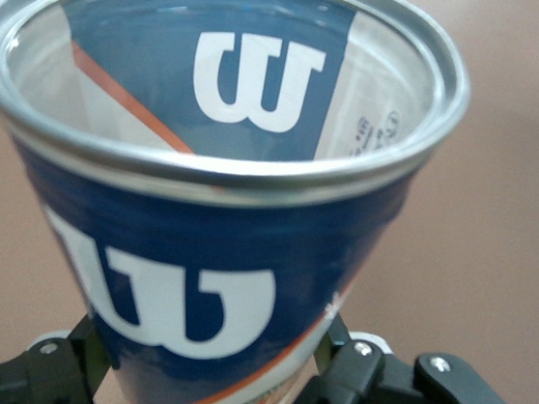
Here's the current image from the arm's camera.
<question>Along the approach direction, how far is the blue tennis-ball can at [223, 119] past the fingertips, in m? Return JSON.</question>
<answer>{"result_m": 0.007}</answer>
